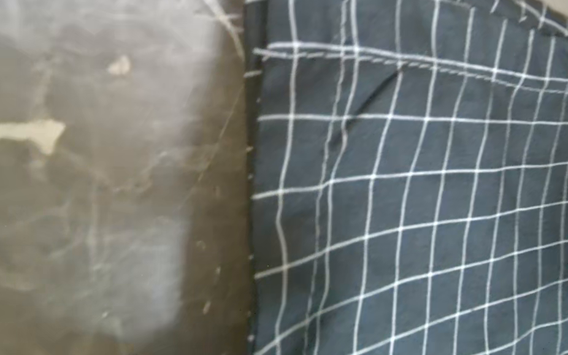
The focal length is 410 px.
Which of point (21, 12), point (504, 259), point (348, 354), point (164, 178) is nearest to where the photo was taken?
point (21, 12)

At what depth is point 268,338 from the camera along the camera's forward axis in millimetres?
108

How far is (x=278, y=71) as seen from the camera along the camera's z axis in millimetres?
101

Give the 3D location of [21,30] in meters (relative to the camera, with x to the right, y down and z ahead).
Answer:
(-0.052, -0.027, 0.079)

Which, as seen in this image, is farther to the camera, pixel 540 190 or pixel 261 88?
pixel 540 190

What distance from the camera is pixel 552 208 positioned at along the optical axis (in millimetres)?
182

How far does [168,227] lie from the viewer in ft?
0.330

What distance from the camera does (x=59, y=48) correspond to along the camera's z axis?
0.272 ft

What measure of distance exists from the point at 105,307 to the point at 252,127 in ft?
0.171

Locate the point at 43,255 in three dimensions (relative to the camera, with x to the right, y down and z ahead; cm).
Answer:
(-5.1, 1.5, 8.6)

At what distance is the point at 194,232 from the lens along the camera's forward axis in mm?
104

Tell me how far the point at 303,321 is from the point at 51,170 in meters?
0.072

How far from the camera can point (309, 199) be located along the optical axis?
0.111 metres

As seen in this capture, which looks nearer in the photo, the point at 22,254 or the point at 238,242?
the point at 22,254

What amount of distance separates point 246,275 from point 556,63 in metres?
0.149

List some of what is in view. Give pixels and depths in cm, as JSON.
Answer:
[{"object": "cloth", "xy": [446, 176], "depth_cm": 14.0}]

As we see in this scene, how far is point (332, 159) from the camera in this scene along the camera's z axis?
0.375ft

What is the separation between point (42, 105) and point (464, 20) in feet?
0.414
